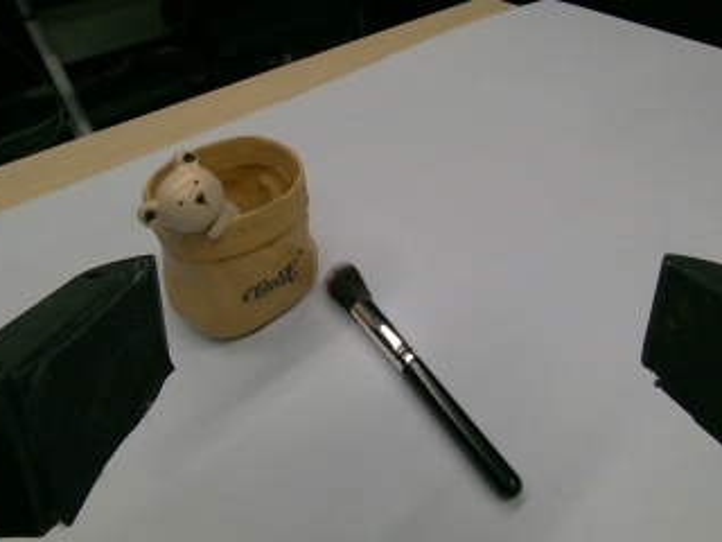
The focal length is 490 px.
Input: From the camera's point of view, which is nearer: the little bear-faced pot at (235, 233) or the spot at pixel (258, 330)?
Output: the little bear-faced pot at (235, 233)
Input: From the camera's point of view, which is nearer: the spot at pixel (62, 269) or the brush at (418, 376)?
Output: the brush at (418, 376)
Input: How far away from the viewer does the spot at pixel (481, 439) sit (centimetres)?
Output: 20.9 cm
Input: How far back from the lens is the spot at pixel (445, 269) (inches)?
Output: 11.4 in
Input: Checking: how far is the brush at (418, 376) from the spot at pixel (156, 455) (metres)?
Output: 0.123 m
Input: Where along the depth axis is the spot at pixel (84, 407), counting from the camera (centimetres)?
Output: 6.9 cm
